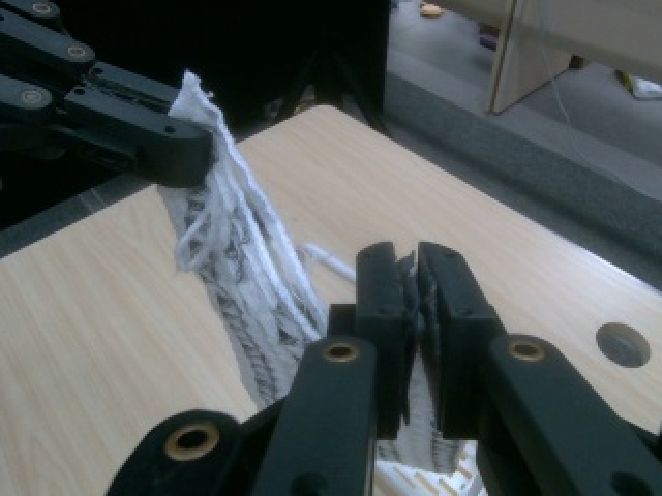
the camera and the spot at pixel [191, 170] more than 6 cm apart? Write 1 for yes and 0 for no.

1

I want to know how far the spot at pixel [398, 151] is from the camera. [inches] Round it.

25 in or so.

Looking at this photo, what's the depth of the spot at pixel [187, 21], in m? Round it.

Roughly 1.23 m.

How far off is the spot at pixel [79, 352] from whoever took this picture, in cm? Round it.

45 cm or so.

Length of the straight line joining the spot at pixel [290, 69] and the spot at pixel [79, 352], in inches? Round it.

approx 52 in

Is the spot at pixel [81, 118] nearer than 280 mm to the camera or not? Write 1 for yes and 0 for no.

1

